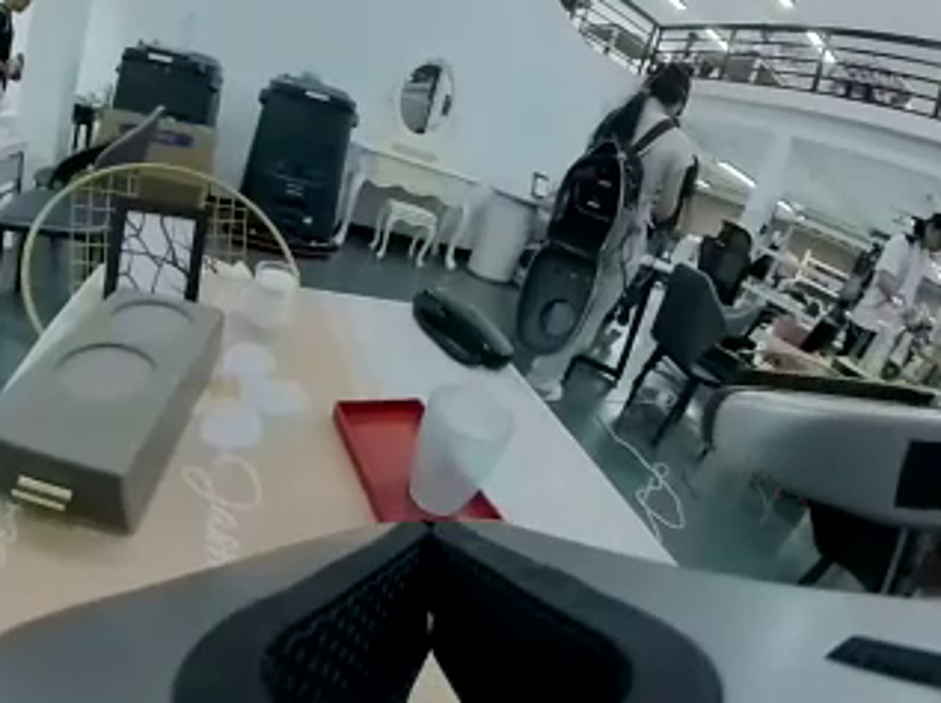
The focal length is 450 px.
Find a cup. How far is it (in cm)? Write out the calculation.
Location: (467, 422)
Endpoints: (420, 431), (492, 467)
Apparent size = √((492 − 420)² + (467 − 431)²) = 80 px
Real size ≈ 6.7 cm
Depth = focal length × real size ÷ apparent size = 450 × 6.7 ÷ 80 = 37.7 cm
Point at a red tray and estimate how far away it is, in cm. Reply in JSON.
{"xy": [375, 428], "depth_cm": 44.9}
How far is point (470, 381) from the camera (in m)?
0.605
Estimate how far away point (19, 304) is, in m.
1.380
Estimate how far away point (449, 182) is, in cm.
331.4
